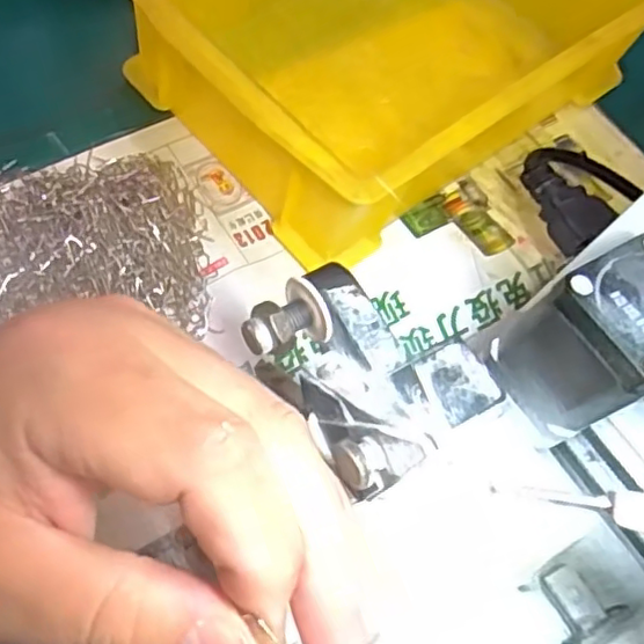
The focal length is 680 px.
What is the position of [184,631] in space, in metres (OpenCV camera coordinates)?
(-0.028, 0.061, 0.132)

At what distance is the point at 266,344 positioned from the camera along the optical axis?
0.181 meters

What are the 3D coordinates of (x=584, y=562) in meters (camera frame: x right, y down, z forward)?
(0.094, 0.092, 0.288)

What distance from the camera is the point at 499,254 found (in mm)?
369

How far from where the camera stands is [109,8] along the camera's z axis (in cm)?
38.4

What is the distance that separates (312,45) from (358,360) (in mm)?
282

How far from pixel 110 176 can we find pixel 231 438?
0.811 feet

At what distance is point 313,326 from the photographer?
19.0 cm

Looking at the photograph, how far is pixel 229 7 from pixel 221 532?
33.0 cm

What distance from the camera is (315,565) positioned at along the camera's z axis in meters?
0.141

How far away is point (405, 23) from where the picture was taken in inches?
16.57

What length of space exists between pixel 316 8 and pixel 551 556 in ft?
1.051

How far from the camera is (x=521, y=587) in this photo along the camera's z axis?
0.276m

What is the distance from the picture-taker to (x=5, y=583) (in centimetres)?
12.7

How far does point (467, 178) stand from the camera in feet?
1.272

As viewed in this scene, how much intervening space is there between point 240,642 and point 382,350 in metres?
0.080

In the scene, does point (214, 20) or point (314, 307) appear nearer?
point (314, 307)

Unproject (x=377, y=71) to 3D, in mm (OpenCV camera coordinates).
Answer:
(25, -140, 400)

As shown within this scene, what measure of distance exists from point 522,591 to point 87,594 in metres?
0.193

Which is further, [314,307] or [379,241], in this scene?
[379,241]
